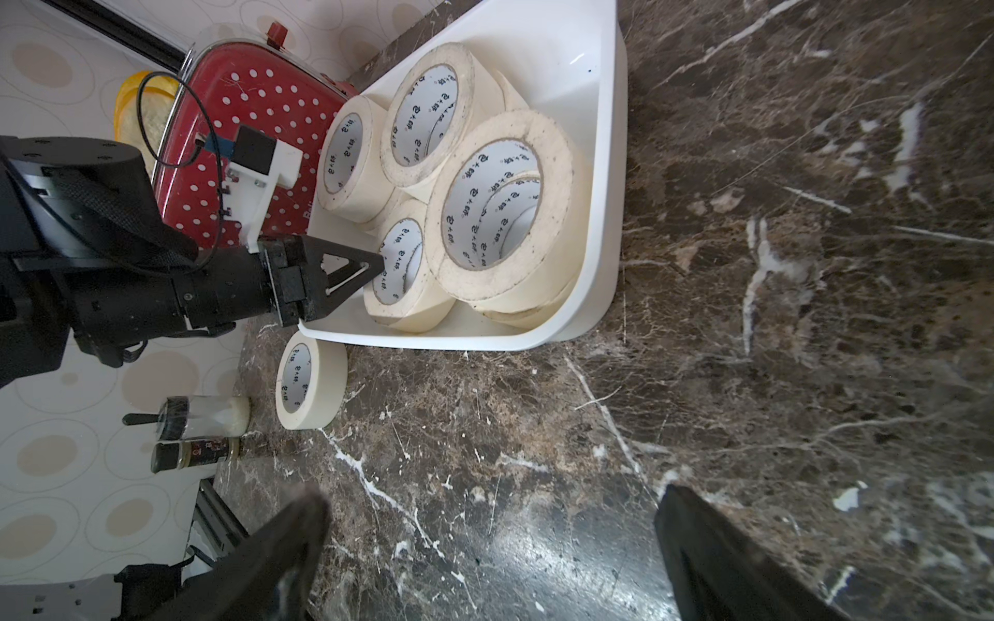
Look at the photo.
Prompt: Along the approach direction, how far must the gripper still advance to reach the stacked rolls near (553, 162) (centimetres)? Answer in JSON.
Response: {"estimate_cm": 14.2}

Prompt: The stacked rolls — left of the gripper or not? Answer in JSON.
Response: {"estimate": false}

